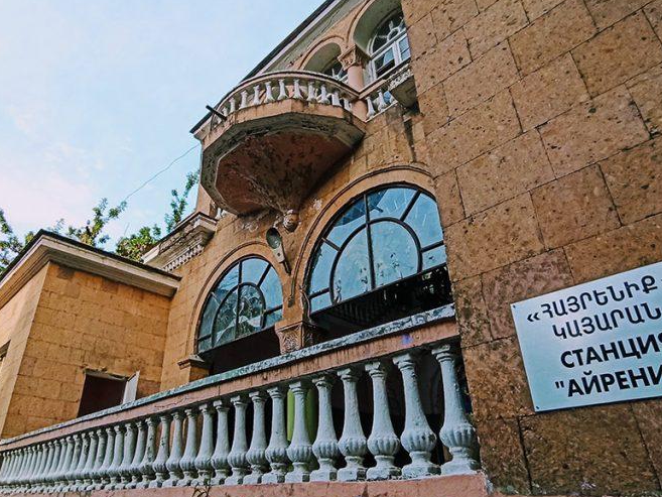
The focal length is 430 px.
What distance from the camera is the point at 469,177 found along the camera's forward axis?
231 centimetres

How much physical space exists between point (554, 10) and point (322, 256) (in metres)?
4.92

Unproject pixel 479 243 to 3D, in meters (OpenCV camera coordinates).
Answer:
(0.68, -0.02, 2.13)

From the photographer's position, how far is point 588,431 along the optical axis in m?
1.61

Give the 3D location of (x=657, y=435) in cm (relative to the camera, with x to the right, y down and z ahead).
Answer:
(103, 60, 150)

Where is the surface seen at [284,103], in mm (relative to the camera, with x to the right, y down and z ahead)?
(-724, -2181, 6529)

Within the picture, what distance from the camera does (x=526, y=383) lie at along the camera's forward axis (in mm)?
1773

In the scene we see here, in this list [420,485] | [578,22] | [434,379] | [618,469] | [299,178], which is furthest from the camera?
[299,178]

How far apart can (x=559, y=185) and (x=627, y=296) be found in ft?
1.83

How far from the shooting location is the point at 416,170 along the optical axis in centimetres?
602

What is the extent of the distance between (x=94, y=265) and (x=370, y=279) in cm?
545

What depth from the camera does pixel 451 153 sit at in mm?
2434

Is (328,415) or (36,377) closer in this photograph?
(328,415)

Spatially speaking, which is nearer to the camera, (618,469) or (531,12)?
(618,469)

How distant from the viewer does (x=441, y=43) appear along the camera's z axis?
2.77 m

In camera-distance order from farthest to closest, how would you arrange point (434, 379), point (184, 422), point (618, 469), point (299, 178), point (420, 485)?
point (299, 178) > point (434, 379) > point (184, 422) > point (420, 485) > point (618, 469)

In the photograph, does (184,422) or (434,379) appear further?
(434,379)

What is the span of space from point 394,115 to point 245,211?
3.39 metres

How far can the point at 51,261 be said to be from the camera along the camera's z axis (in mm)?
7462

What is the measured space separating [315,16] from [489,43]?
8.41 metres

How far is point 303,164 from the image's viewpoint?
7187 millimetres

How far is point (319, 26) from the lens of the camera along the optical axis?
981 cm

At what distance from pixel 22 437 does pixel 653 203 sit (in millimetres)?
6991
